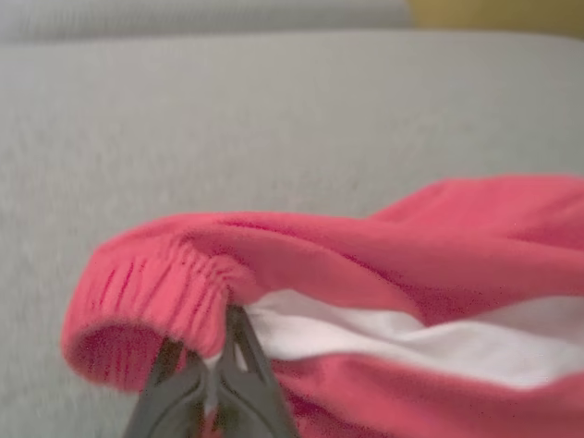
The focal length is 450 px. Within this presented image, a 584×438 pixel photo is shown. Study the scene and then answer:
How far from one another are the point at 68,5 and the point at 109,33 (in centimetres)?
4.8

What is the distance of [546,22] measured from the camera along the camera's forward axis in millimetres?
717

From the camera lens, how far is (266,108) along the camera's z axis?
0.950 ft

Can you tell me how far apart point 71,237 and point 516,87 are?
36.4 cm

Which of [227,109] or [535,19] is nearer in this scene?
[227,109]

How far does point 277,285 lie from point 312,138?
0.559 feet

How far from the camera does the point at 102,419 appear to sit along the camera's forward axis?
0.437ft

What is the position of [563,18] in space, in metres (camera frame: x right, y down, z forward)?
(0.375, -0.278, 0.732)

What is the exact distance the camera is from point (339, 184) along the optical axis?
0.248m

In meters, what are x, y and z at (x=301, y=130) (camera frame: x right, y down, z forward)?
(0.005, -0.051, 0.278)

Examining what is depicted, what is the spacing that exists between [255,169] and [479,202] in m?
0.110

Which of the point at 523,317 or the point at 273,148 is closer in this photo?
the point at 523,317

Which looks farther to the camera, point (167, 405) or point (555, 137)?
point (555, 137)

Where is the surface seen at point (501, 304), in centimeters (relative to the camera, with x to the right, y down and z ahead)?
(6.0, 2.5, 13.9)

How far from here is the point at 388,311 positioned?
0.126m

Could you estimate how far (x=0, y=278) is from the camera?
0.517 ft

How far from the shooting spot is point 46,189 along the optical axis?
0.643 ft

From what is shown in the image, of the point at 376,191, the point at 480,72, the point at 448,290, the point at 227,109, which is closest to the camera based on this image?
the point at 448,290

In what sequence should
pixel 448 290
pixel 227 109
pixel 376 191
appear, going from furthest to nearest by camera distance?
pixel 227 109 → pixel 376 191 → pixel 448 290

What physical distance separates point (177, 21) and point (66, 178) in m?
0.359

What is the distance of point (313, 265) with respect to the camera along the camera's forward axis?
118 mm

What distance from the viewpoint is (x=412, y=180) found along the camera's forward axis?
0.873ft

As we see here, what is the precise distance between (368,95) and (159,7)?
291mm
